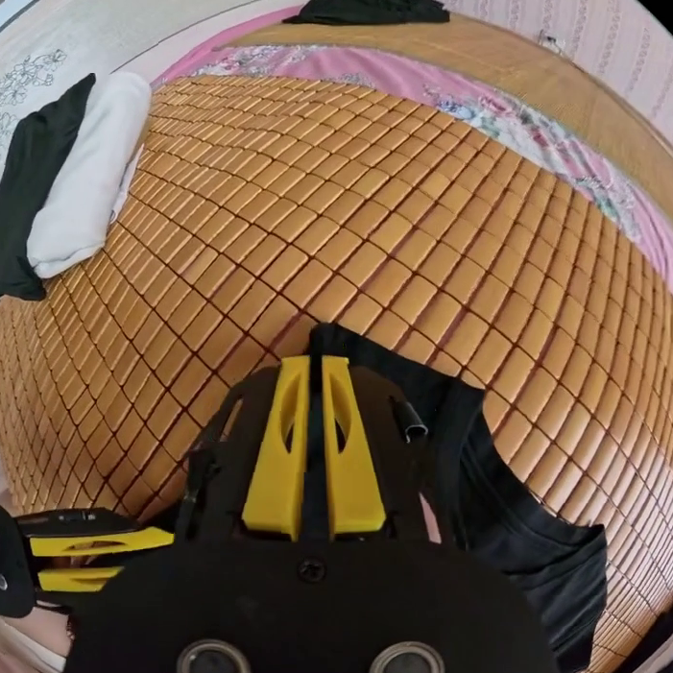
> How far from the camera would you say pixel (519,446) is? Tell me briefly.
Around 163 mm.
> How far from the camera would you say pixel (351,308) is? Tell me briefly.
Around 202 mm.
> How far from the camera would you say pixel (517,505) is? Tell me briefly.
Around 142 mm.
